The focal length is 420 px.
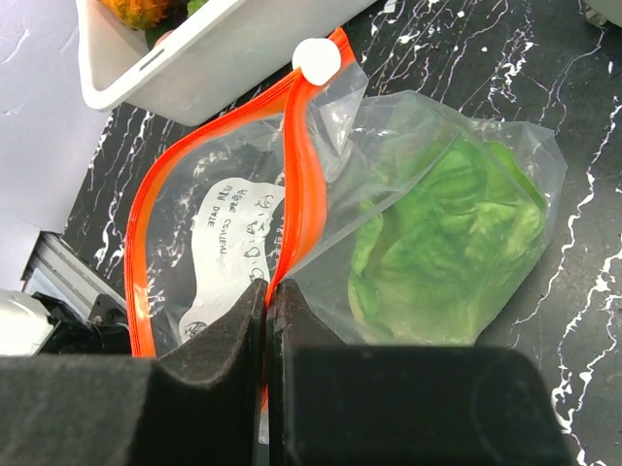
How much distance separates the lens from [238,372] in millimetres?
78

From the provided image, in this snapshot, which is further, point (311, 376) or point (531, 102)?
point (531, 102)

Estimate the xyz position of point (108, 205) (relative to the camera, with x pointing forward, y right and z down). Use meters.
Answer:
(0.640, -0.316, -0.043)

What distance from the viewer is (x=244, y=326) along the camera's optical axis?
0.324ft

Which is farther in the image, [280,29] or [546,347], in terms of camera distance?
[280,29]

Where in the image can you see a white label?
[230,243]

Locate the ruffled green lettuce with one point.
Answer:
(444, 233)

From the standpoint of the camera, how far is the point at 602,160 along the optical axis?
0.340m

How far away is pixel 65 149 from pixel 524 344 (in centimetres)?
70.9

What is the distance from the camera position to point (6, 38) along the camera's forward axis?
0.565 m

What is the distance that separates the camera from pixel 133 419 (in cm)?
3.6

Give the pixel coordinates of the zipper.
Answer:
[303, 175]

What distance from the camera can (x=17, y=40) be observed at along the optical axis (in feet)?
1.889

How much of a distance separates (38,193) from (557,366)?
0.752m

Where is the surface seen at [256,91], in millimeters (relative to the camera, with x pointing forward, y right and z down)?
(529, -70, -178)

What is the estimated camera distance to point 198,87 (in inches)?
19.09

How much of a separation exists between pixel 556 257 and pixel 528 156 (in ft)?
0.279

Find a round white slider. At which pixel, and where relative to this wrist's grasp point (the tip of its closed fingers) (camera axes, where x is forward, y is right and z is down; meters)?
(317, 60), offset (0.002, 0.017, -0.080)

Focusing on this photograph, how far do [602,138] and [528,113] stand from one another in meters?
0.060

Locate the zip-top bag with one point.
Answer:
[386,116]

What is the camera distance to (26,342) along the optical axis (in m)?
0.414

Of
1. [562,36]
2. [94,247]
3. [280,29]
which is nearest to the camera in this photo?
[562,36]
